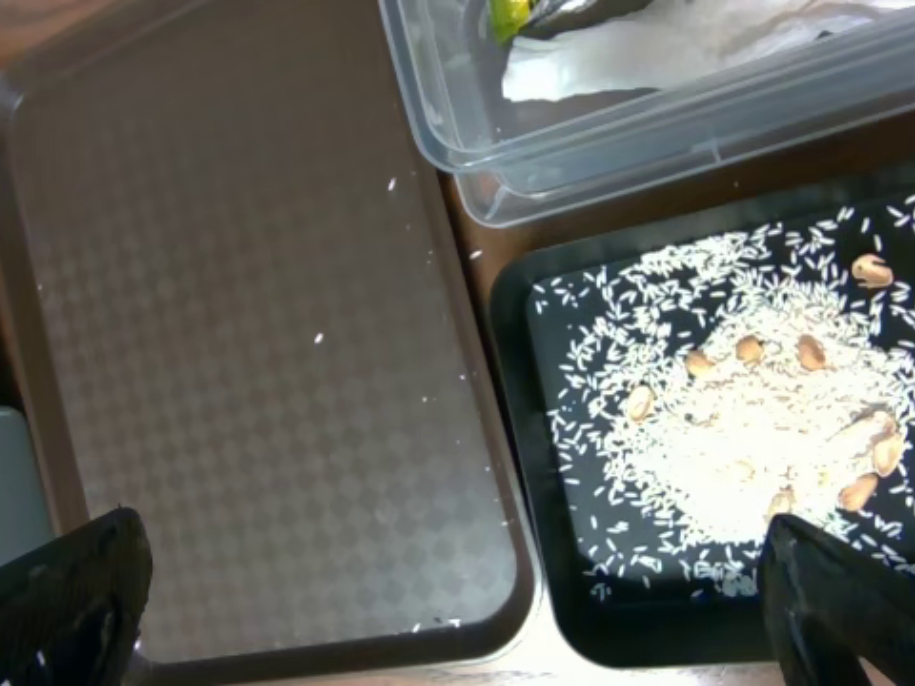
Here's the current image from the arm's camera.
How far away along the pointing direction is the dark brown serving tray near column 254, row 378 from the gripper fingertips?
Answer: 24.4 centimeters
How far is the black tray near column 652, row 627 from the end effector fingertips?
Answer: 24.4 centimeters
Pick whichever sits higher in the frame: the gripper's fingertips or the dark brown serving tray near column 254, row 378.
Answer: the dark brown serving tray near column 254, row 378
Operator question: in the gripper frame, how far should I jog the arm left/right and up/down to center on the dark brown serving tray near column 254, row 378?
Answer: left by 11.3 centimeters and down by 9.7 centimeters
